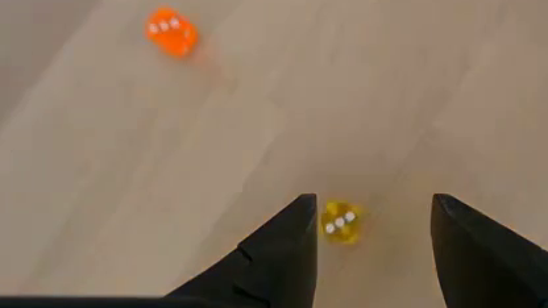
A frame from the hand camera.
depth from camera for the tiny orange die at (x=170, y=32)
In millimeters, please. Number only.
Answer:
163
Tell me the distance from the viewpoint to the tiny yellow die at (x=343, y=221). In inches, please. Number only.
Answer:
6.1
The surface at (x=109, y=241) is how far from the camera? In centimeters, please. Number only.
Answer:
16.4
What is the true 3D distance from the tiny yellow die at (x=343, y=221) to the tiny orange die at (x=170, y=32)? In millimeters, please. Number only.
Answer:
95
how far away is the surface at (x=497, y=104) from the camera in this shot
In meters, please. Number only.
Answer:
0.153
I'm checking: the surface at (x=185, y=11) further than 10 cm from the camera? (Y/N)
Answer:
Y
